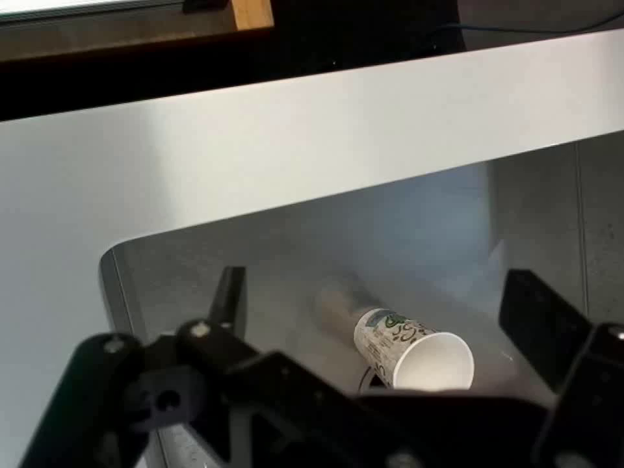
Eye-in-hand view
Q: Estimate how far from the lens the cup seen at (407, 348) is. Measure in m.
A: Its depth is about 0.445 m.
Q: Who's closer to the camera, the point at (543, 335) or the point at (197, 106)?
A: The point at (543, 335), I think.
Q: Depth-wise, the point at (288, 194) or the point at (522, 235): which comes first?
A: The point at (288, 194) is closest.
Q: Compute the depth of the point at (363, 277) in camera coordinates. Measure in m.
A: 0.544 m.
